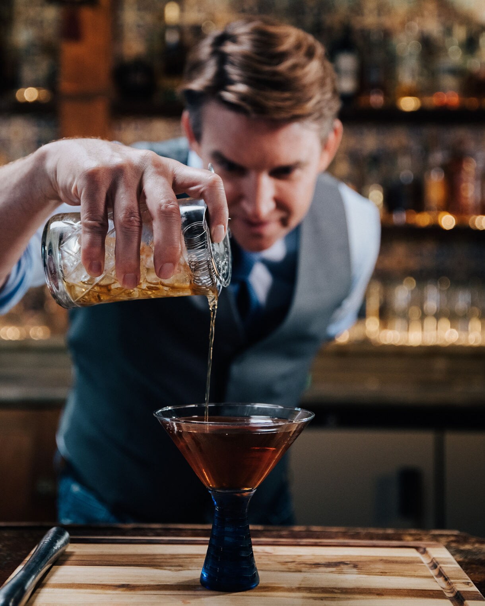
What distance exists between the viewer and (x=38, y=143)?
3.01 meters

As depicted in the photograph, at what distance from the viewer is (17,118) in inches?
119

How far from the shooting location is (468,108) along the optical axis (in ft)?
8.99

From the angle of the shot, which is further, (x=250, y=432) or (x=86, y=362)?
(x=86, y=362)

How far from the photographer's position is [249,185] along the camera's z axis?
1.20 m

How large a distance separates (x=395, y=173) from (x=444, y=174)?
0.21 m

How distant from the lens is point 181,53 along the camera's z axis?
2.89m

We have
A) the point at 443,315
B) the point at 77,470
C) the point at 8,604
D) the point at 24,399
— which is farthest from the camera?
the point at 443,315

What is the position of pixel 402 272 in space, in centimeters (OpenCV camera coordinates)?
(72, -14, 297)

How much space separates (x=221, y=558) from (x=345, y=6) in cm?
280

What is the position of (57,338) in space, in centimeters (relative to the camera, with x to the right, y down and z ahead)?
(-75, 14, 267)

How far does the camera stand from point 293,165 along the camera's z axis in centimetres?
122

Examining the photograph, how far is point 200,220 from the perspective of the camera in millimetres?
739

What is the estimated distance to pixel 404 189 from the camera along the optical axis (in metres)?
2.82

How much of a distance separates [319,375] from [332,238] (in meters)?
1.10

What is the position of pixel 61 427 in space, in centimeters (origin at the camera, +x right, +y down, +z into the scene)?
(-42, 29, 155)

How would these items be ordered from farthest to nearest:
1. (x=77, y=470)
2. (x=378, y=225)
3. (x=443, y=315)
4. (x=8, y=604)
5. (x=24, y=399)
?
(x=443, y=315)
(x=24, y=399)
(x=378, y=225)
(x=77, y=470)
(x=8, y=604)

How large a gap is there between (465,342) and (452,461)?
2.35ft

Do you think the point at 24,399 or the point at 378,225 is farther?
the point at 24,399

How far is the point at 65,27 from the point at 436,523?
235 centimetres

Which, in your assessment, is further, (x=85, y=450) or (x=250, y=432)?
(x=85, y=450)

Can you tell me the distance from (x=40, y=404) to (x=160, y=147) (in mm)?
1226

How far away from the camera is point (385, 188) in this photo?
285 centimetres
